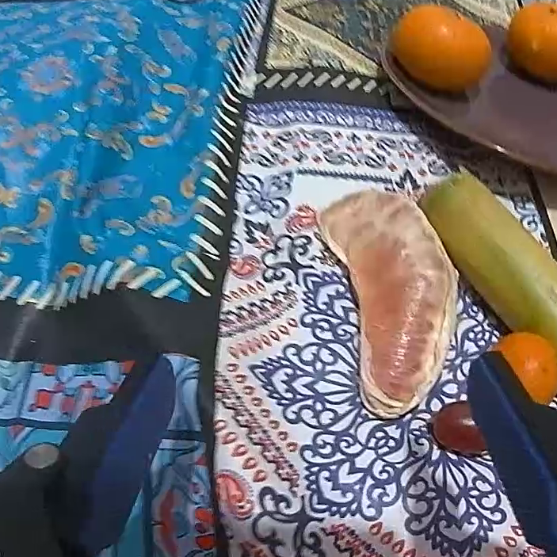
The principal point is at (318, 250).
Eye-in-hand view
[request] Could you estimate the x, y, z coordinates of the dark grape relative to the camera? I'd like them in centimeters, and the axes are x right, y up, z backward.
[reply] (5.0, -7.1, -16.3)
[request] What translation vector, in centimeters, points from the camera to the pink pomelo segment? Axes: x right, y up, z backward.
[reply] (3.2, -3.0, -19.1)
